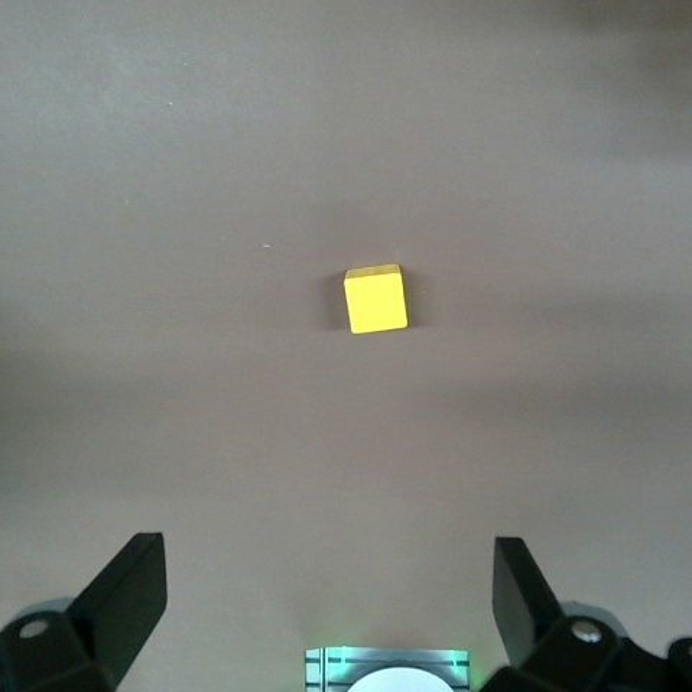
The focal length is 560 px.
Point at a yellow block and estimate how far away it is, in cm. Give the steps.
Location: (376, 302)
Edge pixels: (371, 268), (379, 330)
Size in pixels = sqrt((379 - 371)**2 + (330 - 268)**2) = 63 px
Actual size ~ 5.4 cm
Distance = focal length * actual size / size in pixels = 560 * 5.4 / 63 = 48.0 cm
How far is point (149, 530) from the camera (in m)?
0.614
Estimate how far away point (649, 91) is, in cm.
47.4
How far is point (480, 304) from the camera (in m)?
0.532
